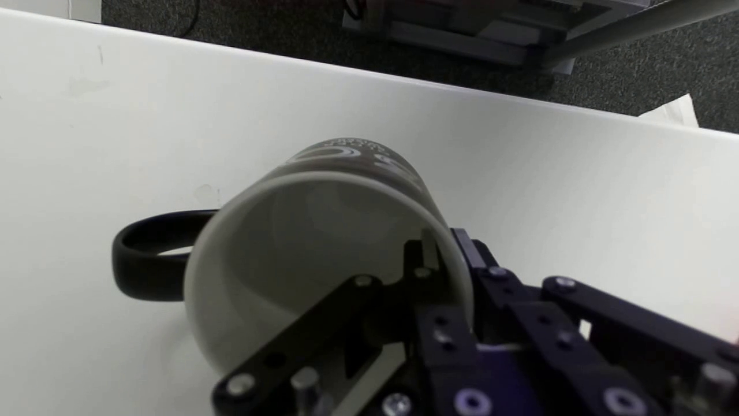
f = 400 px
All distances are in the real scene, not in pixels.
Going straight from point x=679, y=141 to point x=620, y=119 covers 4.1 centimetres.
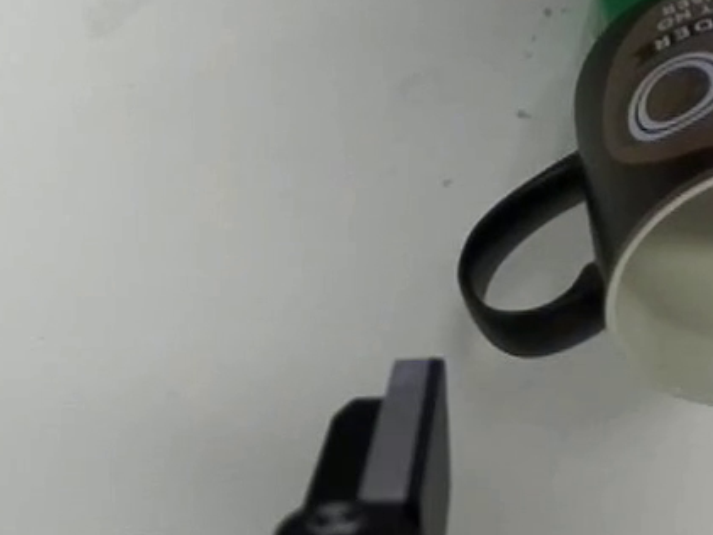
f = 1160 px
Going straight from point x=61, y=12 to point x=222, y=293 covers 13.0 centimetres.
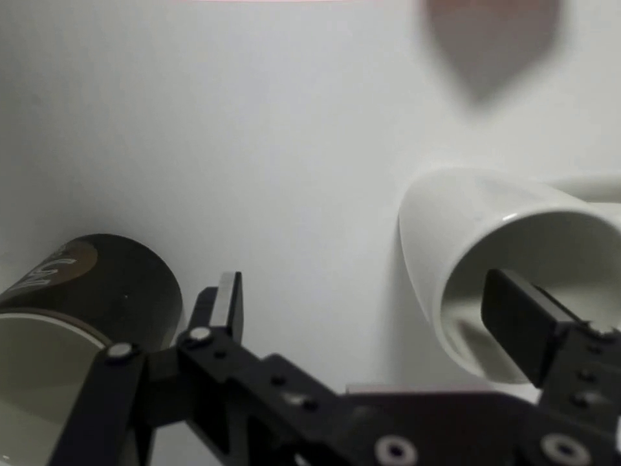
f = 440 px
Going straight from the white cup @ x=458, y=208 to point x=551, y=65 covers 10.8 centimetres.
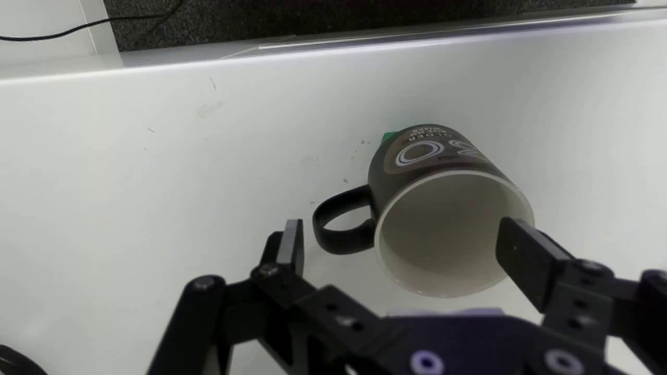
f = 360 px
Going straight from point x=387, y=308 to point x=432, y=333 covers 33.9 centimetres.
